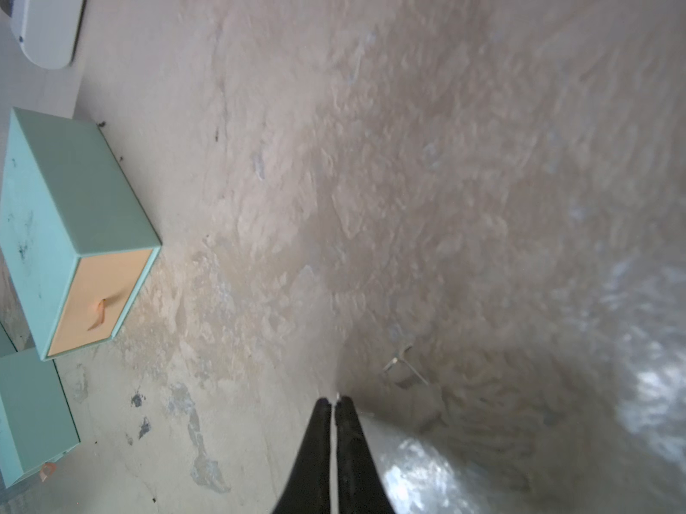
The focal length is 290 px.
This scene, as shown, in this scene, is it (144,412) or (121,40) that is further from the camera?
(144,412)

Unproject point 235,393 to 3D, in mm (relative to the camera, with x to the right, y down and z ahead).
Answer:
(-53, 62, 138)

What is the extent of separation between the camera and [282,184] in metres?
0.109

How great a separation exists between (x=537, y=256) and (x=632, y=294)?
0.063 feet

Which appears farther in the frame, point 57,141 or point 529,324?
point 57,141

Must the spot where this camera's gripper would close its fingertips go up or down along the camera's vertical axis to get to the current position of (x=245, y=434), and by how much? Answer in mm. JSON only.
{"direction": "down", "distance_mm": 30}

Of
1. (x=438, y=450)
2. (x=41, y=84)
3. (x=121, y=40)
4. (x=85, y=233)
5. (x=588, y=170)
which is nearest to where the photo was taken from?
(x=588, y=170)

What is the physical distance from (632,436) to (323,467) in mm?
72

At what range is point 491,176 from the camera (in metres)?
0.077

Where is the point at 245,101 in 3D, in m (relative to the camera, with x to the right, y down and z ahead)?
(-0.039, -0.058, 0.112)

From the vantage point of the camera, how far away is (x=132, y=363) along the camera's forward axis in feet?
0.611

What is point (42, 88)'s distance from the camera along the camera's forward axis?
203mm

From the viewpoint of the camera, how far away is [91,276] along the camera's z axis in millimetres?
133

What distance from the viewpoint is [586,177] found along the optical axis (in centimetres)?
6.8

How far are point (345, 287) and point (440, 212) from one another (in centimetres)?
3.9

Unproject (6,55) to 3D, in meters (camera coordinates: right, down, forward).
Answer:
(-0.287, -0.160, 0.232)

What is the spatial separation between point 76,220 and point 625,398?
201mm

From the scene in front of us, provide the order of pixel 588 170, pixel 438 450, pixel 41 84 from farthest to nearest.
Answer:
pixel 41 84 > pixel 438 450 > pixel 588 170

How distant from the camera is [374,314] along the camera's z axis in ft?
0.322

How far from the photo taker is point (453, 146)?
80 mm

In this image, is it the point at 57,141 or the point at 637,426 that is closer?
the point at 637,426

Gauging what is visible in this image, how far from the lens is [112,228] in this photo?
5.36 inches

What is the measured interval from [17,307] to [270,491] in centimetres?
37.4

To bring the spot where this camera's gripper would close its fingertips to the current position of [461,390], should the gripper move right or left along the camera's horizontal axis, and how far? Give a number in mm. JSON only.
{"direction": "right", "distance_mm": 38}

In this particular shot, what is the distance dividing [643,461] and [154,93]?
0.213 m

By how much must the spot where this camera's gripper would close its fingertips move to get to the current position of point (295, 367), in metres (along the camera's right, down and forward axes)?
(-0.016, -0.008, 0.022)

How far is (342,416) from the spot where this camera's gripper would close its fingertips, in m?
0.013
